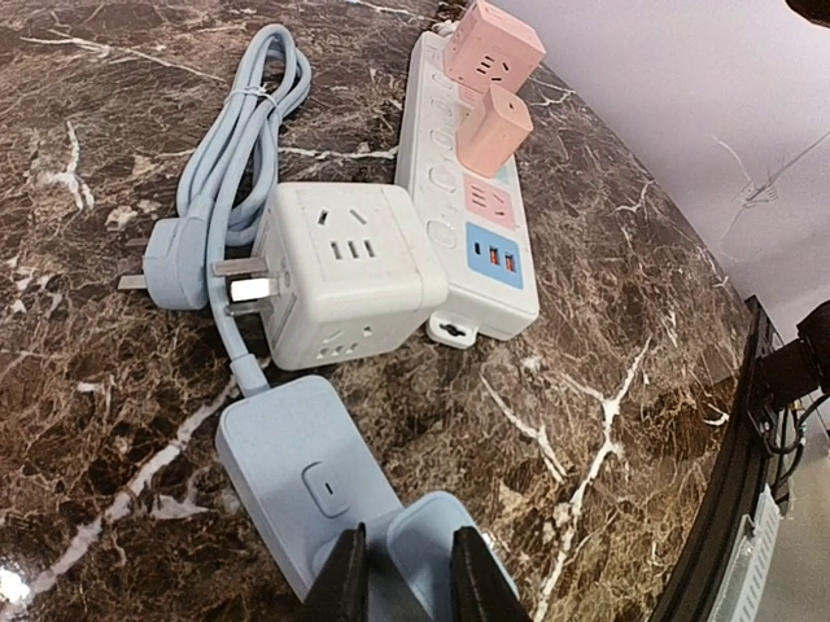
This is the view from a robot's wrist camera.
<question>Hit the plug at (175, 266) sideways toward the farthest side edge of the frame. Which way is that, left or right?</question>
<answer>right</answer>
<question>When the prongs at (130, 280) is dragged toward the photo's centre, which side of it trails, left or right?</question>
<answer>left</answer>
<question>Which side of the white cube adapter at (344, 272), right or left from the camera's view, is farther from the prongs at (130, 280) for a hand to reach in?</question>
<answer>right</answer>
